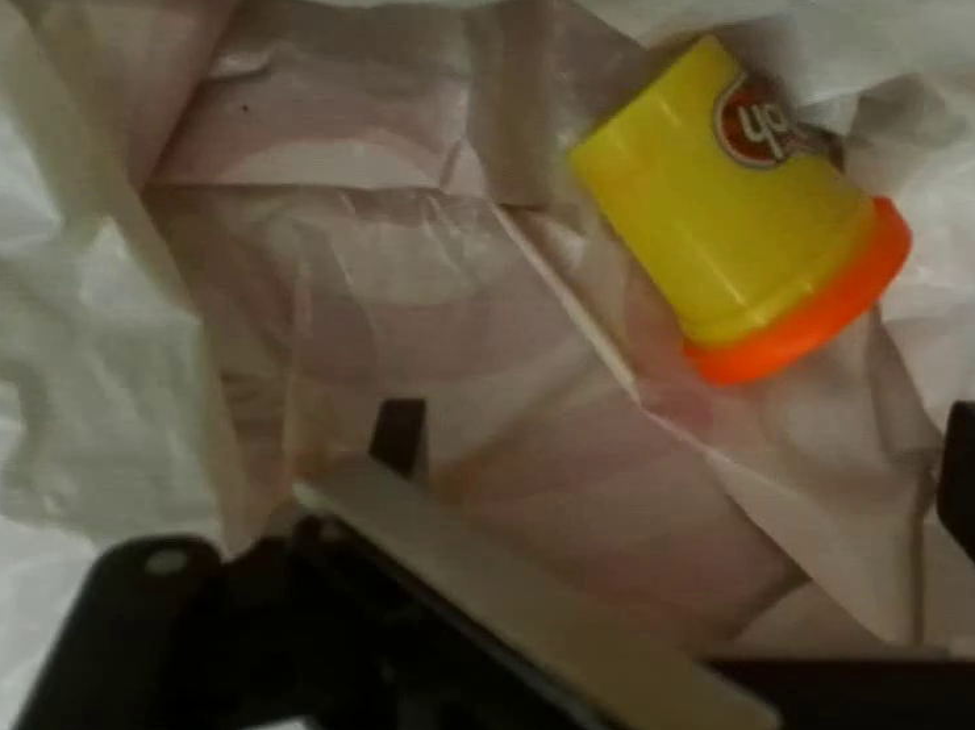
Along the viewing direction, how far away is the yellow tub?
Answer:
about 17.8 cm
I'm curious how wide the yellow tub is.
Answer:
about 4.0 cm
Estimate the actual length of the yellow tub.
Answer:
about 5.7 cm
